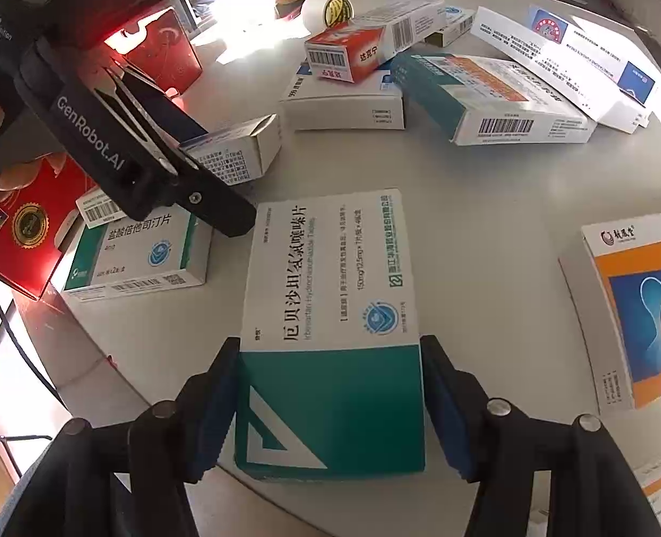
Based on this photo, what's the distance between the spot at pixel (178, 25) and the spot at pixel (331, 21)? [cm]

15.4

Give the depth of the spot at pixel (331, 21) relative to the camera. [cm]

25.0

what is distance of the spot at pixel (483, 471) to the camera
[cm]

6.1

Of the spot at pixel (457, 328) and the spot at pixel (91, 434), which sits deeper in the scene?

spot at pixel (457, 328)

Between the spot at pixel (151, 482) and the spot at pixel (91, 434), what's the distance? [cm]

3.0

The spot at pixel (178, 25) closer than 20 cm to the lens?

No

